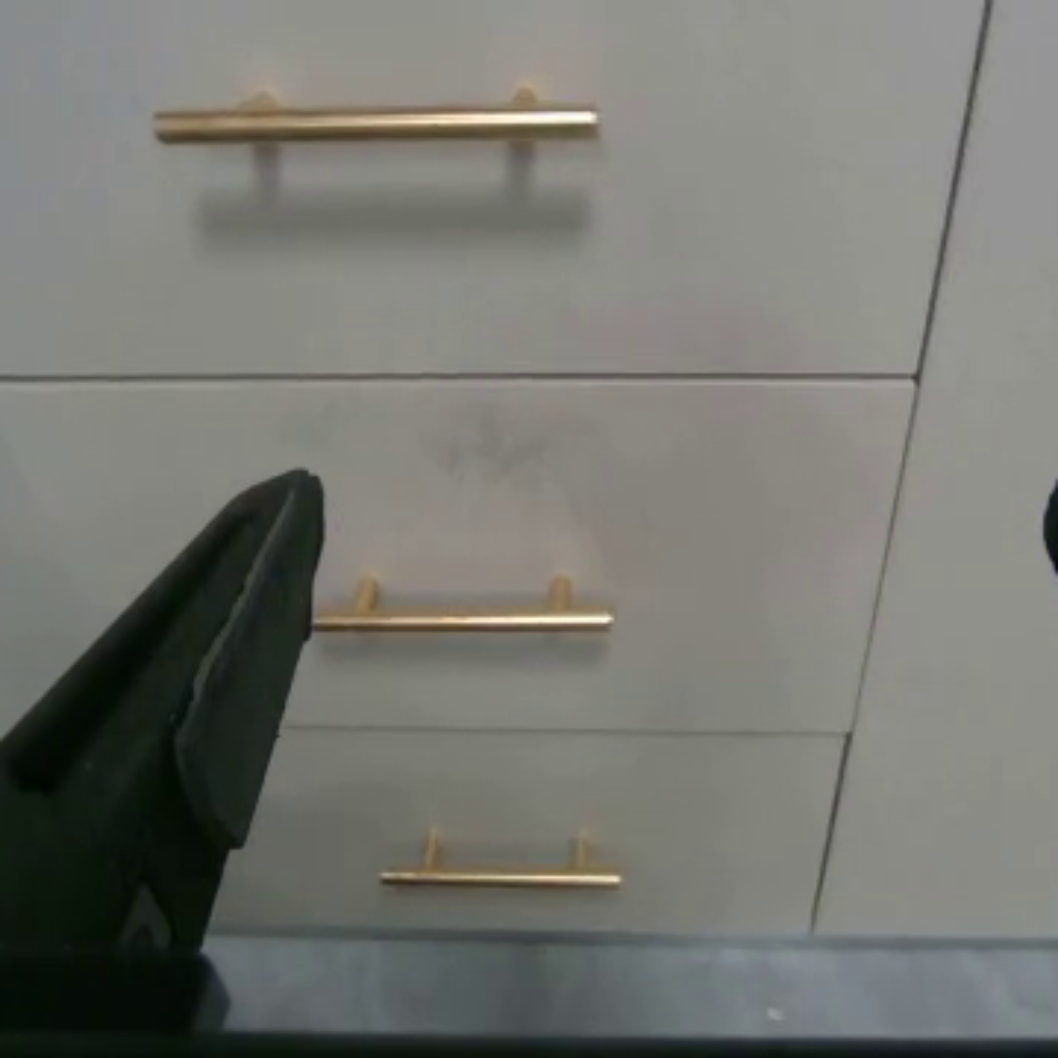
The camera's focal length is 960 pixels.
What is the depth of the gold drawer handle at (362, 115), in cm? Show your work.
Real size ≈ 14.6 cm
Edges: (154, 118), (597, 113)
Size in pixels = sqrt((597 - 154)^2 + (118 - 113)^2) = 443 px
Distance from the camera = focal length * real size / size in pixels = 960 * 14.6 / 443 = 31.6 cm
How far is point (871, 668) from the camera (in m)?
0.530
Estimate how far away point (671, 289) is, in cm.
38.2
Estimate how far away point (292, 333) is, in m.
0.395
